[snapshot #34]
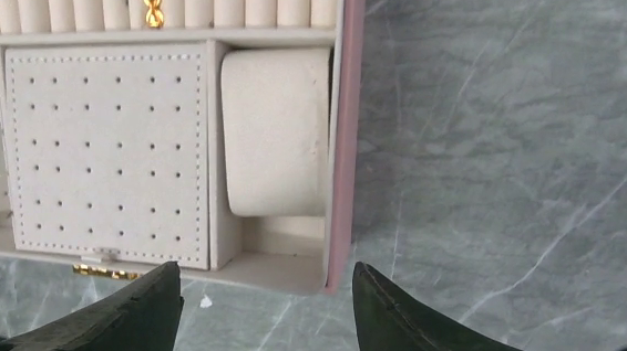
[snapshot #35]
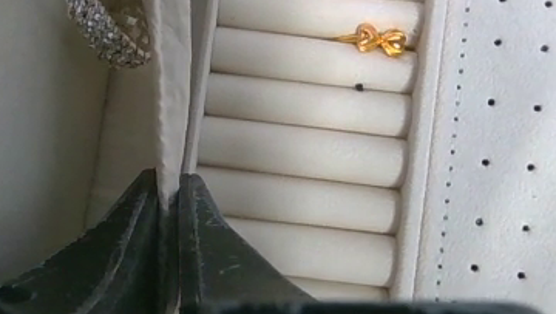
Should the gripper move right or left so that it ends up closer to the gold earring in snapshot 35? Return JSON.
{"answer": "right"}
